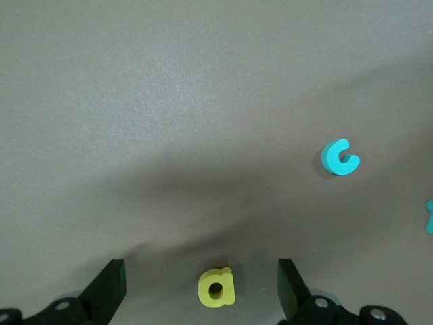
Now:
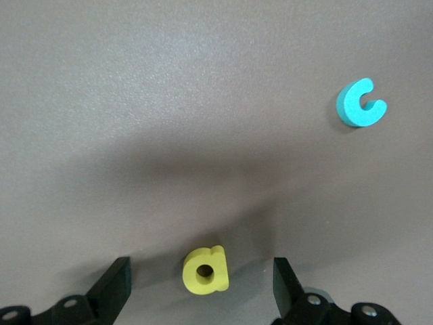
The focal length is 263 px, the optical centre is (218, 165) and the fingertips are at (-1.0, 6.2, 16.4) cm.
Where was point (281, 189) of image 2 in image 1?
[276, 213]
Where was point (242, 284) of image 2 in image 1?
[245, 299]
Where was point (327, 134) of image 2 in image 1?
[314, 179]
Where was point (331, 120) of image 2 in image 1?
[317, 169]
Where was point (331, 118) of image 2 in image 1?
[317, 167]
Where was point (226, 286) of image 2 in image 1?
[232, 300]
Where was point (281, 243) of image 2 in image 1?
[278, 256]
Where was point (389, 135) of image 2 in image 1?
[362, 181]
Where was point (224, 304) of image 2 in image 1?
[231, 316]
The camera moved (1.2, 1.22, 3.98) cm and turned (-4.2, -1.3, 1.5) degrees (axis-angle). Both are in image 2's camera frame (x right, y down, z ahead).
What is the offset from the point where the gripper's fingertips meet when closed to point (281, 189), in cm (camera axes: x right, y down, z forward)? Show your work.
Same point in image 1: (276, 213)
Lens distortion: small
With the camera's turn undone = (276, 213) rotated by (4.2, 1.3, -1.5) degrees = (283, 192)
Shift in y = 192 - 189 = 3 px, too small to triangulate
Depth by eye ≈ 14.7 cm
Right of the camera = (x - centre x) × depth / focal length = (281 - 218) × 14.7 / 263 = 3.5 cm
Down from the camera = (y - centre y) × depth / focal length = (189 - 165) × 14.7 / 263 = 1.3 cm
Offset = (right, down, depth) - fingertips = (3.5, 1.3, 14.7) - (-1.0, 6.2, 16.4) = (4.5, -4.9, -1.7) cm
Would the fingertips close on that exact spot? no
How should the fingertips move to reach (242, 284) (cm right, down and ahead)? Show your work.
Same point in image 1: (245, 299)
Lens distortion: small
With the camera's turn undone = (245, 299) rotated by (4.2, 1.3, -1.5) degrees = (253, 275)
Shift in x = 253 - 242 = 11 px
Pixels from centre = 253 - 218 = 35 px
Depth = (focal length × move right - pixels from centre × move ahead) / shift = (263 × 1.2 - 35 × 3.98) / 11 = (315.6 - 139.3) / 11 = 176.3 / 11 = 16.0 cm
Right of the camera = (x - centre x) × depth / focal length = (242 - 218) × 16.0 / 263 = 1.5 cm
Down from the camera = (y - centre y) × depth / focal length = (284 - 165) × 16.0 / 263 = 7.2 cm
Offset = (right, down, depth) - fingertips = (1.5, 7.2, 16.0) - (-1.0, 6.2, 16.4) = (2.5, 1.0, -0.4) cm
Would the fingertips close on that exact spot? maybe
